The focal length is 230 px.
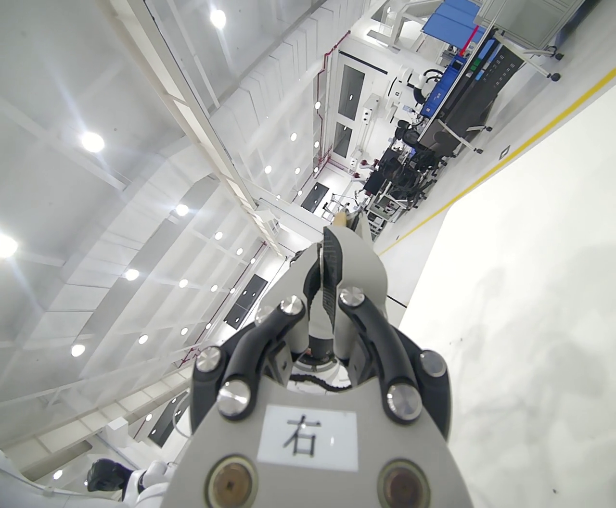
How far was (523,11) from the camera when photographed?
1868 millimetres

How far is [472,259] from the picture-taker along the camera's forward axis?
387 millimetres

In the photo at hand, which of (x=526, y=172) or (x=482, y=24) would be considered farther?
(x=482, y=24)

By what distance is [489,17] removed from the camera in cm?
205.5

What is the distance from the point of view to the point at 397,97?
13.146ft

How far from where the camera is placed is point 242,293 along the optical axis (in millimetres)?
6650

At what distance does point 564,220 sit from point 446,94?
2916 mm

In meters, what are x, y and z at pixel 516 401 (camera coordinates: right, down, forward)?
(0.184, 0.149, 0.196)

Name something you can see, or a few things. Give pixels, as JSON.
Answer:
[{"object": "key", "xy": [320, 262]}]

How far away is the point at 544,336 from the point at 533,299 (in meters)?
0.05

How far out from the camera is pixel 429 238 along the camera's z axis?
2.95 metres

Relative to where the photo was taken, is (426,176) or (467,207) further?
(426,176)

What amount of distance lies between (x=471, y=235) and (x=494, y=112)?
12.353 feet

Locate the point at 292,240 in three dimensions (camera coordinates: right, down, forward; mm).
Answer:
(-617, 5, 6876)

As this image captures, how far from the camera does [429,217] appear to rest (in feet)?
11.35

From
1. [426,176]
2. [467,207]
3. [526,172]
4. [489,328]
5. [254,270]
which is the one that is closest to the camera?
[489,328]

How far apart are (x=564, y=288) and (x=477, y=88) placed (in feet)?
10.00

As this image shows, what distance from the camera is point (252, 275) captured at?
22.168ft
